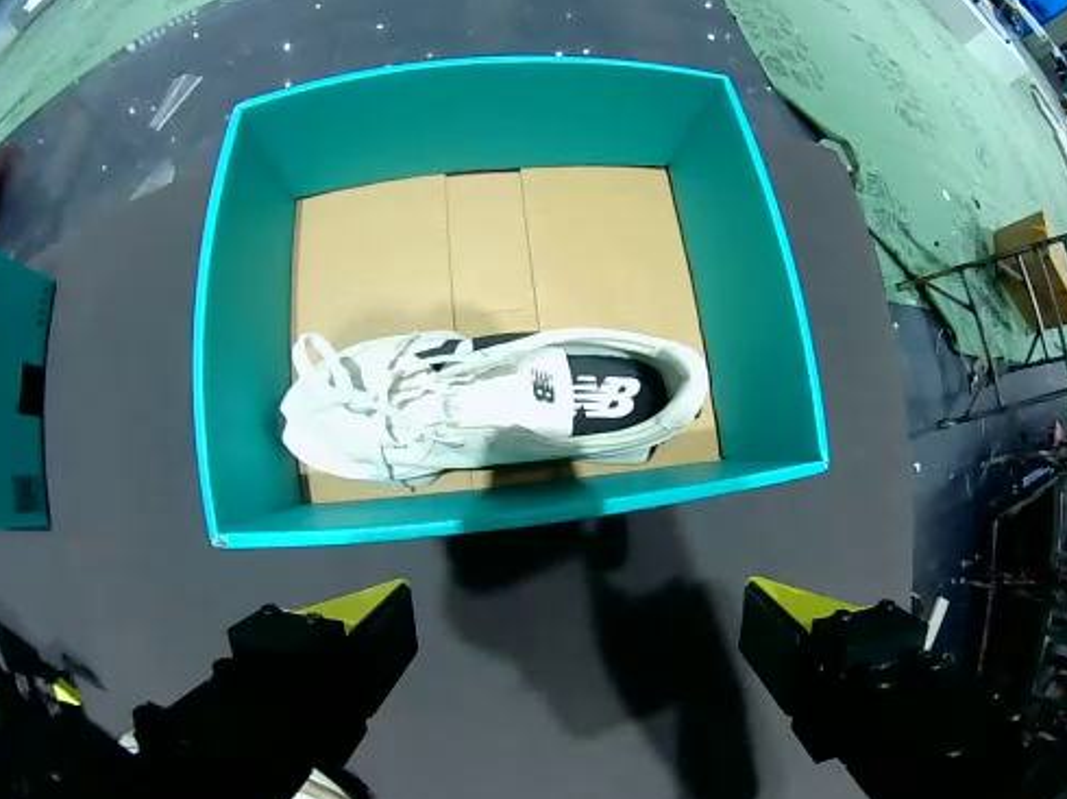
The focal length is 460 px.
(1) To grasp the white shoe, what opening width is needed (inches)? Don't use digits.
Solution: Three inches.
(2) How much distance separates the camera from the white shoe (inches)? Don't use digits.
Solution: Ten inches.
